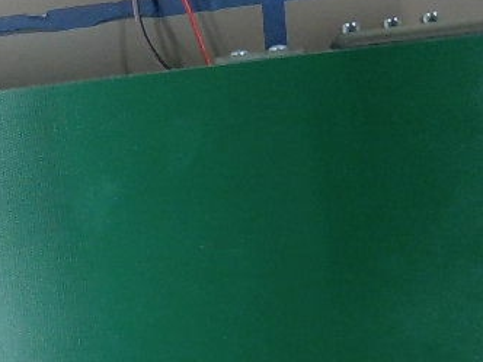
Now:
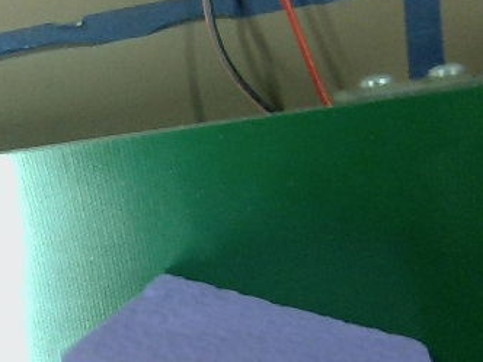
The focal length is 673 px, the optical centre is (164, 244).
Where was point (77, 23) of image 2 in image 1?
[43, 15]
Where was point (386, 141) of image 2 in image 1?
[243, 84]
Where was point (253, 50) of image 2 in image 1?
[166, 39]
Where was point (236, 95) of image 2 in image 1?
[153, 69]
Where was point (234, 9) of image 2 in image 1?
[153, 11]
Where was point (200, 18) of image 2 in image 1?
[130, 15]
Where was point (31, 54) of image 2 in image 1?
[8, 35]
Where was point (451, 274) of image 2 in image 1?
[279, 161]
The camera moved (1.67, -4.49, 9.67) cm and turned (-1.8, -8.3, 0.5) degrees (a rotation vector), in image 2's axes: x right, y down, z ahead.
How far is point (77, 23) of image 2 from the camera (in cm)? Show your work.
In image 1: (43, 15)
Lens distortion: small
Without the rotation = (43, 15) rotated by (1.8, 8.3, -0.5) degrees = (139, -4)
Shift in x = 139 - 77 = 62 px
Pixels from centre = 139 - 164 = -25 px
Depth = (focal length * move right - pixels from centre * move ahead) / shift = (673 * 1.67 - (-25) * 9.67) / 62 = (1123.91 - (-241.75)) / 62 = 1365.66 / 62 = 22.0 cm
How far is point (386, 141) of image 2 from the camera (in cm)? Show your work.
In image 1: (243, 84)
Lens distortion: small
Without the rotation = (243, 84) rotated by (1.8, 8.3, -0.5) degrees = (344, 55)
Shift in y = 55 - 141 = -86 px
Pixels from centre = 55 - 244 = -189 px
Depth = (focal length * move down - pixels from centre * move ahead) / shift = (673 * (-4.49) - (-189) * 9.67) / (-86) = (-3021.77 - (-1827.63)) / (-86) = -1194.14 / (-86) = 13.9 cm
